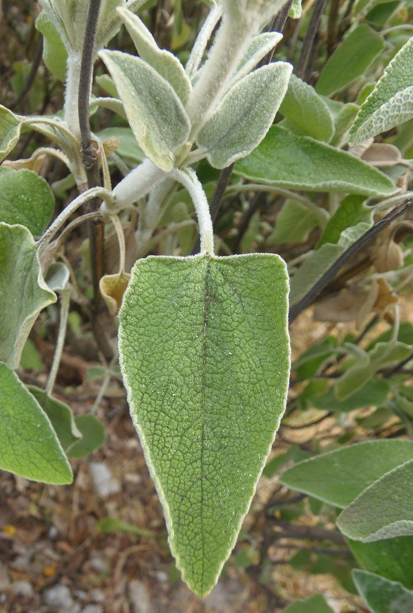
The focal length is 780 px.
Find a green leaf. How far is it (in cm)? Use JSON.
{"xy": [204, 391], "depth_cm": 17.0}
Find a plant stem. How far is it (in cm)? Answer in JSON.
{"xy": [59, 339], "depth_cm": 22.1}
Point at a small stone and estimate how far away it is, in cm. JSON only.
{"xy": [103, 479], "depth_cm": 43.2}
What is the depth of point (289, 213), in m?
0.27
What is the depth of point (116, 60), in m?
0.17
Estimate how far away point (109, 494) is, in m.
0.43
